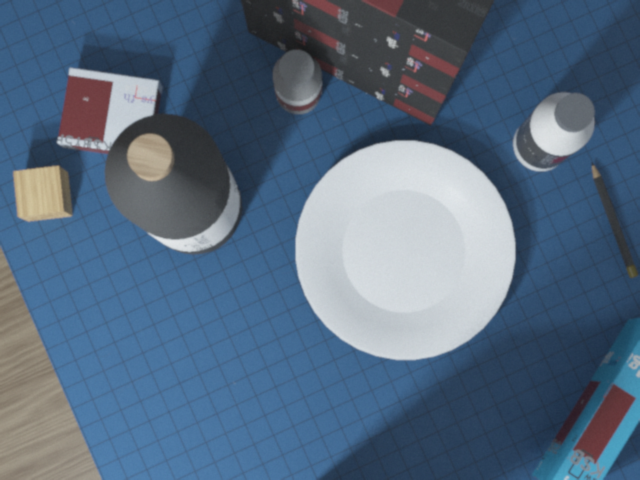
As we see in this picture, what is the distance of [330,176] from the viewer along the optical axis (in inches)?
45.08

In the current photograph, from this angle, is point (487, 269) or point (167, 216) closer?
point (167, 216)

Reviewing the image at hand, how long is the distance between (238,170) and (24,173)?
19.4 centimetres

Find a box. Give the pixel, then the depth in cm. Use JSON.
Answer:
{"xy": [104, 108], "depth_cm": 114.3}

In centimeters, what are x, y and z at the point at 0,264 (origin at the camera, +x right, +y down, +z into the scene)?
(-45.2, 3.5, 178.1)

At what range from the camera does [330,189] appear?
3.767 ft

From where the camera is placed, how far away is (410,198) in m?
1.16

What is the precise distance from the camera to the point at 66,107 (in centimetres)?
114.3

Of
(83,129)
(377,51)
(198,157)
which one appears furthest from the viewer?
(83,129)

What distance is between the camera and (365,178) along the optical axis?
1155 mm

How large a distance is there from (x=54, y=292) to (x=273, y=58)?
297 millimetres

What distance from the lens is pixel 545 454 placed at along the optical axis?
1.14 metres

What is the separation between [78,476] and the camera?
1755 mm

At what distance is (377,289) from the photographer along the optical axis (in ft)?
3.79

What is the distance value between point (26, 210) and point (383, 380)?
1.171ft

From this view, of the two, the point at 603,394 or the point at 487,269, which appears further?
the point at 487,269

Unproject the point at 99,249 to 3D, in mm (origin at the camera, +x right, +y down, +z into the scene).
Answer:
(-204, 9, 1162)

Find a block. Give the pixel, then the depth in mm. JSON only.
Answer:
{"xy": [42, 193], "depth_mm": 1125}

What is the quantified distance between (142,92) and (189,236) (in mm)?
206
